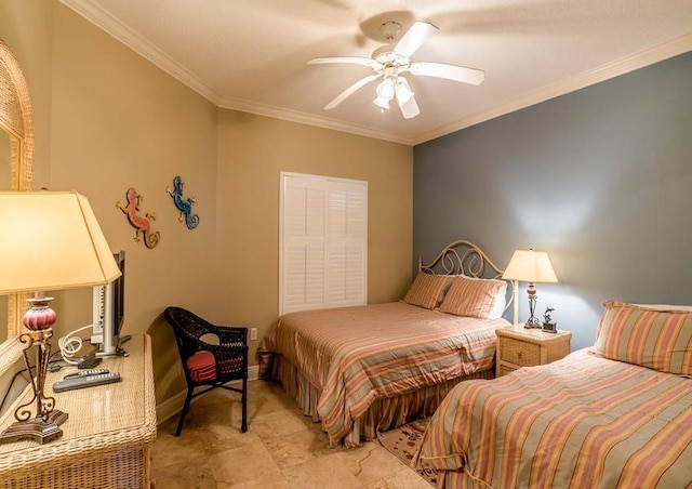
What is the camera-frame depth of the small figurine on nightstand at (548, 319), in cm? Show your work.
Edge pixels: (547, 306), (550, 333)
Physical size across the view ≈ 21.8 cm
Size in pixels = √((550 - 547)² + (333 - 306)²) = 27 px
Focal length ≈ 350 px
Distance = focal length · physical size / size in pixels = 350 · 21.8 / 27 = 282.6 cm
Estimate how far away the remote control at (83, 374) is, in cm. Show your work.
Edge pixels: (64, 376), (109, 370)
Physical size across the view ≈ 18.1 cm
Size in pixels = √((109 - 64)² + (376 - 370)²) = 45 px
Distance = focal length · physical size / size in pixels = 350 · 18.1 / 45 = 140.8 cm
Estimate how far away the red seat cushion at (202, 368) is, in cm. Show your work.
Edge pixels: (201, 350), (201, 381)
Physical size across the view ≈ 23.2 cm
Size in pixels = 381 - 350 = 31 px
Distance = focal length · physical size / size in pixels = 350 · 23.2 / 31 = 261.9 cm
